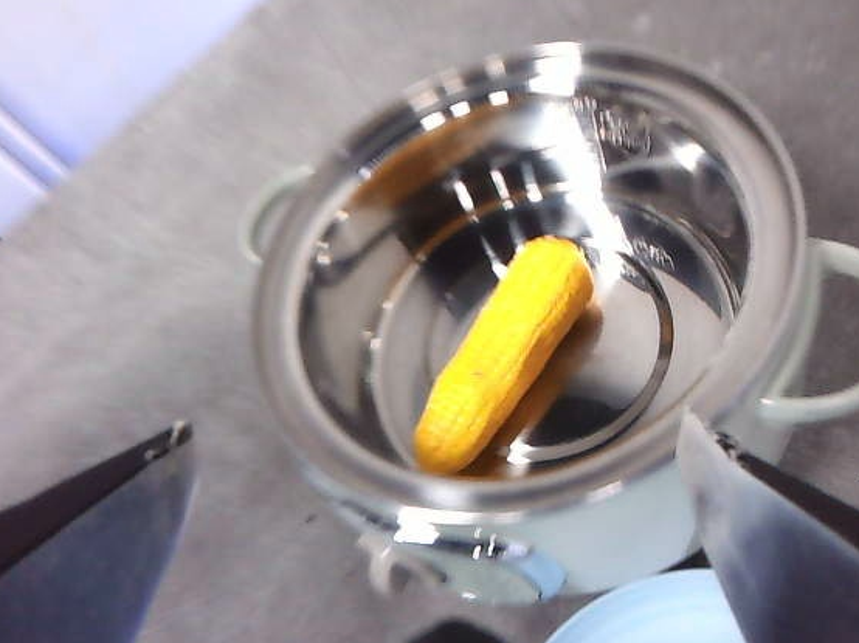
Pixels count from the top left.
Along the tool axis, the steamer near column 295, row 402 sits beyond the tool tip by 148 millimetres.
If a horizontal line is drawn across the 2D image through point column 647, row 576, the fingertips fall above it.
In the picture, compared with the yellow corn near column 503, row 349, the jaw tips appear lower.
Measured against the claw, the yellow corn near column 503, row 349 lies right.
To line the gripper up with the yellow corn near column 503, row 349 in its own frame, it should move 28 millimetres to the right and 63 millimetres down.
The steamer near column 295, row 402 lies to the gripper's left.
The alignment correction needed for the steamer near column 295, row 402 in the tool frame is 63 millimetres to the left and 73 millimetres down.
